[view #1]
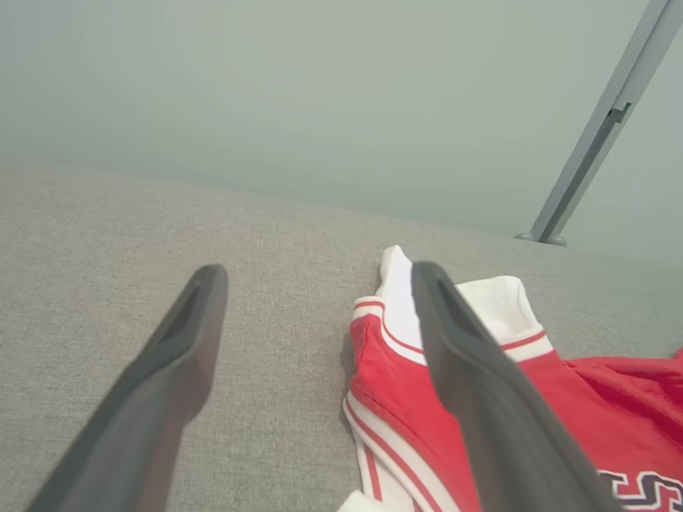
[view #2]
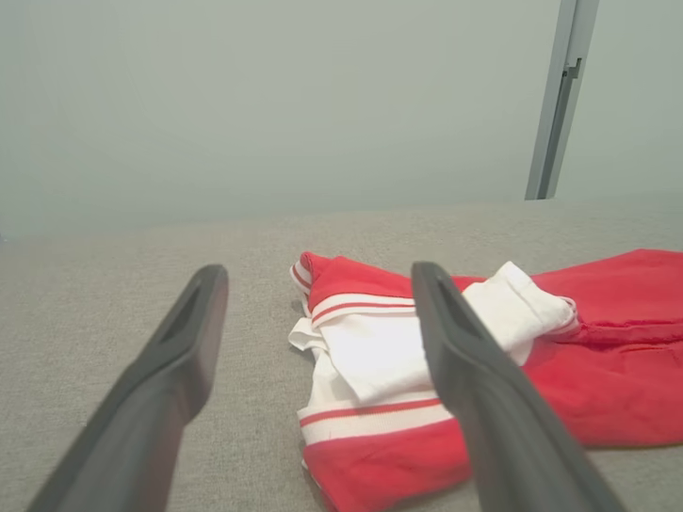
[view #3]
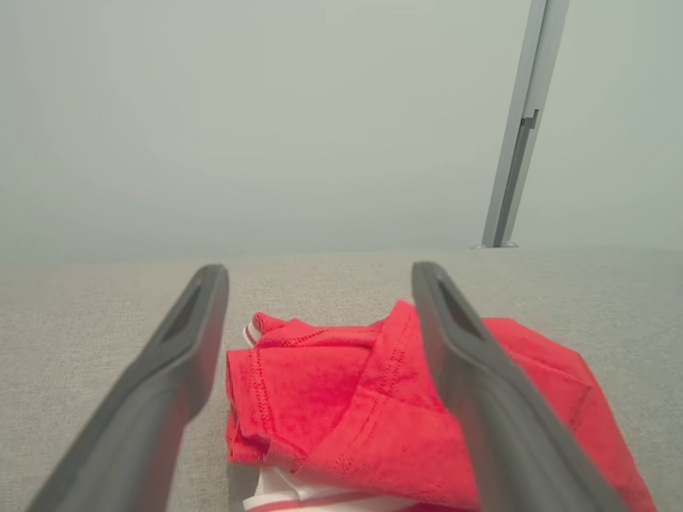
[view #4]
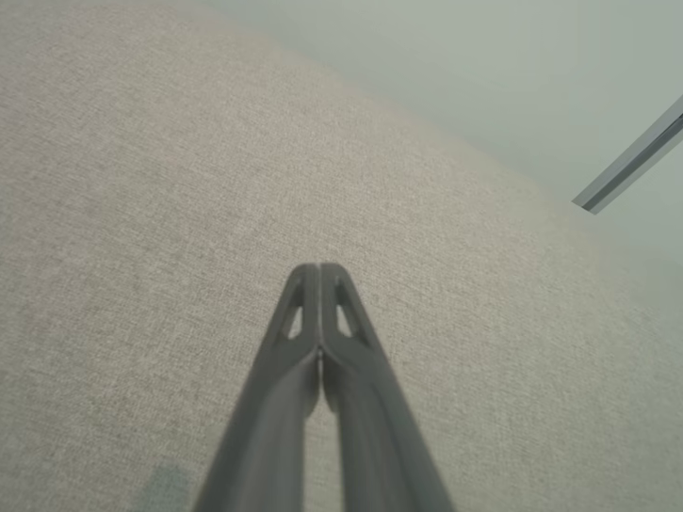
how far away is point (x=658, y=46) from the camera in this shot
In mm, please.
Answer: 688
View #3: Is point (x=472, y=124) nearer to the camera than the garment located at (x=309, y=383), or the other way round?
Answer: garment located at (x=309, y=383)
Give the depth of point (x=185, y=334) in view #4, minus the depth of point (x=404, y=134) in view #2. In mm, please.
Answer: -611
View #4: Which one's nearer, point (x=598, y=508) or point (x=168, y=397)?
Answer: point (x=168, y=397)
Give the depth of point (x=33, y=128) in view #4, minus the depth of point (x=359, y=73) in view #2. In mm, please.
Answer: -528
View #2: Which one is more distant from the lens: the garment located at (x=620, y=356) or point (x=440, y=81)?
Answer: point (x=440, y=81)
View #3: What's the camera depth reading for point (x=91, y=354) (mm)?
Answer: 323
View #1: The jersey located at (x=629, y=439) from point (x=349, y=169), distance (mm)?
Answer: 565
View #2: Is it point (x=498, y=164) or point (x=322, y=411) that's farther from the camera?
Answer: point (x=498, y=164)
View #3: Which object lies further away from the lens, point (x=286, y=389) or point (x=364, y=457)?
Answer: point (x=286, y=389)
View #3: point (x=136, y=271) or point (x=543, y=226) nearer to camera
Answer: point (x=136, y=271)
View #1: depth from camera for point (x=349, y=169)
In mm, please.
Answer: 756
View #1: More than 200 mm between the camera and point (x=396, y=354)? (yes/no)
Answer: yes
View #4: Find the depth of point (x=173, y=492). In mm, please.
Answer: 149
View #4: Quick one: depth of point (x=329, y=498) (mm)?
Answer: 170
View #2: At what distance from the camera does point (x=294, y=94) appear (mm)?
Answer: 727
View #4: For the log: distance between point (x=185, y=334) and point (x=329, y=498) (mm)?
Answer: 81
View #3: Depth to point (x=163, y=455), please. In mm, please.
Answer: 68
